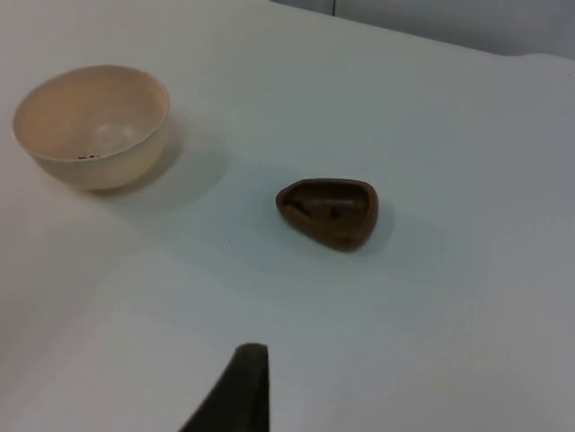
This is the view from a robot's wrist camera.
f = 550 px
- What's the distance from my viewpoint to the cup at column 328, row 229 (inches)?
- 19.1 inches
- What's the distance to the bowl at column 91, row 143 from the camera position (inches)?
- 23.2 inches
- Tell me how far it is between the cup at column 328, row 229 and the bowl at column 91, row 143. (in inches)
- 11.2 inches
